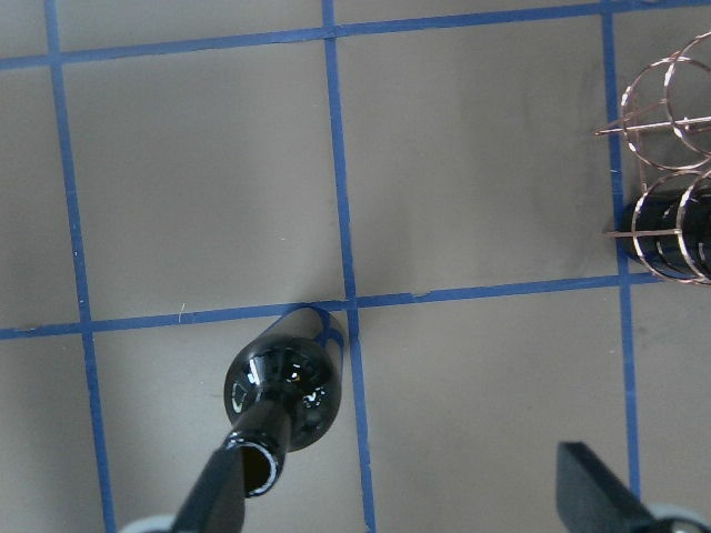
<question>teleop check: sideways distance from claw to the wine near (279, 401) in cm? Answer in a sentence.</question>
<answer>The lateral offset of the wine near (279, 401) from the gripper fingertips is 5.4 cm left.</answer>
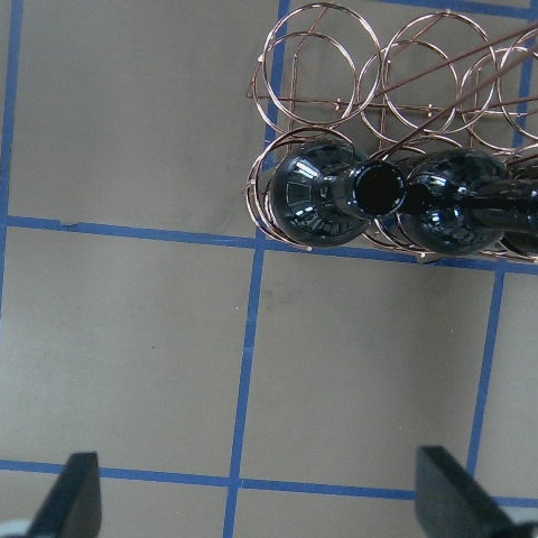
<question>teleop check: sideways distance from claw to the bottle mouths near (378, 188) in cm? Answer in a sentence.</question>
<answer>The lateral offset of the bottle mouths near (378, 188) from the gripper fingertips is 6.4 cm right.</answer>
